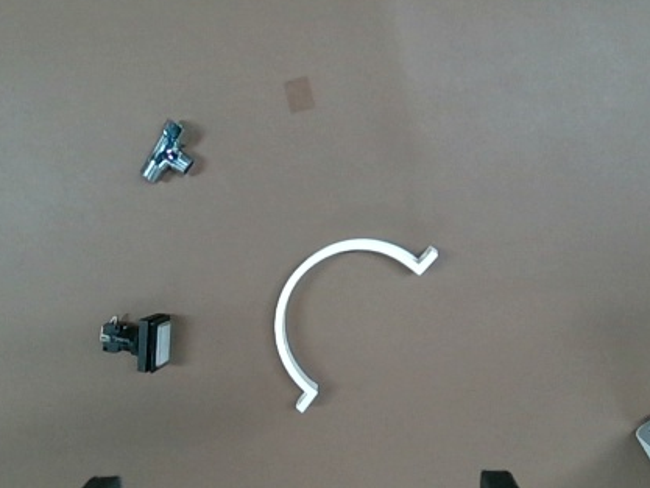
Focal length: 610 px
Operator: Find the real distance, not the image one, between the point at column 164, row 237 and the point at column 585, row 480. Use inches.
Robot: approx. 19 inches
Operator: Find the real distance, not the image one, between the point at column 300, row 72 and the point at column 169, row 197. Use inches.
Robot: approx. 7 inches
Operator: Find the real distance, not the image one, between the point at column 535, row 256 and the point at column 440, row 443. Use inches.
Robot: approx. 8 inches
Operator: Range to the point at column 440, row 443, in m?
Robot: approx. 0.59 meters
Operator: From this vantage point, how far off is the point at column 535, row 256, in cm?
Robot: approx. 57 centimeters
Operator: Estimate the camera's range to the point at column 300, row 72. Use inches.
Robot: approx. 22 inches
